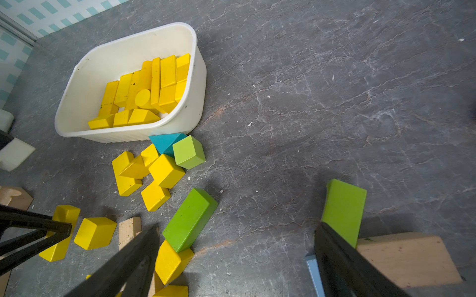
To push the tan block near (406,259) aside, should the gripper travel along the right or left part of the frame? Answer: right
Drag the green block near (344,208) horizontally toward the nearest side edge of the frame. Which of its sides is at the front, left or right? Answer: right
